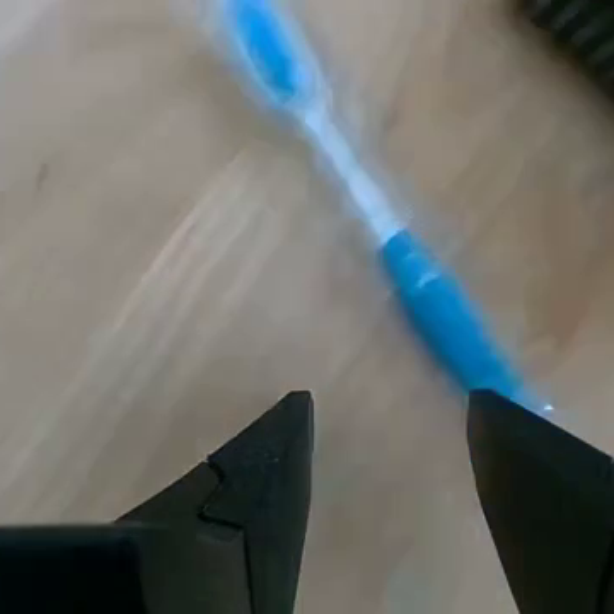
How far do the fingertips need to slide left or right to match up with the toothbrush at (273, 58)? 2.5 cm to the left
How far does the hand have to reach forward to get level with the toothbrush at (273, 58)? 4.3 cm
